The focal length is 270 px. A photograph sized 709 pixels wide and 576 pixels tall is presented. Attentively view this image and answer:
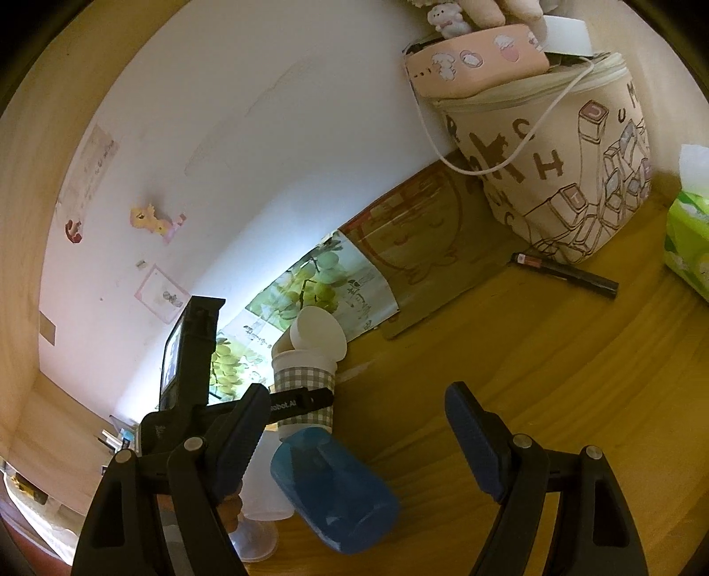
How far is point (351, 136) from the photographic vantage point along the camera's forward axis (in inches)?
8.88

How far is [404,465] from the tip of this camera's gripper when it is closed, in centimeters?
11.4

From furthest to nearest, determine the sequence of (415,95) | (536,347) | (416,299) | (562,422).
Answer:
(416,299), (415,95), (536,347), (562,422)

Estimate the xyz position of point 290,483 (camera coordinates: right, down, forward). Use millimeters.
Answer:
(-54, 134, 180)

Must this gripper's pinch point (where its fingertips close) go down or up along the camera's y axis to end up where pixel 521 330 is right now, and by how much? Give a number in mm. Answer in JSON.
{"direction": "up", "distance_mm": 22}

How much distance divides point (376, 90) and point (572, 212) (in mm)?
205

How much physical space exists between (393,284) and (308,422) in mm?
188

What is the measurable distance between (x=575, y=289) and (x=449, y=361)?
0.133 meters

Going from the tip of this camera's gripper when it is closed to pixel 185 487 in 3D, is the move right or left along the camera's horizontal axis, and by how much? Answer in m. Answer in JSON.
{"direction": "left", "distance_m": 0.046}

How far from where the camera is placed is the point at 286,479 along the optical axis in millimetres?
184

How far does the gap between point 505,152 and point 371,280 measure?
0.217m

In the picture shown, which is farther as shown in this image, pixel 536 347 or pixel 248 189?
pixel 248 189

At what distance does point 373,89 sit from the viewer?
0.196 meters

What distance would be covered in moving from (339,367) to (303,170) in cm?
21.8

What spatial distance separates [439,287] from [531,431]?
0.581 ft

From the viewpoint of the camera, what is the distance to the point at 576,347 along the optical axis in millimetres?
157

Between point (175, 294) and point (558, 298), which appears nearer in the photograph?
point (558, 298)

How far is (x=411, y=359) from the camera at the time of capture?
25.6cm

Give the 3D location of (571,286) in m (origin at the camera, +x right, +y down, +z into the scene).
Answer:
(0.185, -0.023, 0.184)

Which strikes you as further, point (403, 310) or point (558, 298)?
point (403, 310)

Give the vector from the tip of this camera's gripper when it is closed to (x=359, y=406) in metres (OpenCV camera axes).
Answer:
(0.000, 0.056, 0.131)

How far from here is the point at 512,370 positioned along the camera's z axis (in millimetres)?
186

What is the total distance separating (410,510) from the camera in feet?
0.544

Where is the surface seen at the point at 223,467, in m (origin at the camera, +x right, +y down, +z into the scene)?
(-0.040, 0.046, 0.065)

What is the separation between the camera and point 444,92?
0.486 ft

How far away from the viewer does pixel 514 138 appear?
0.136 meters

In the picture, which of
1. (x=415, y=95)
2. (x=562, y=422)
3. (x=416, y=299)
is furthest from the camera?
(x=416, y=299)
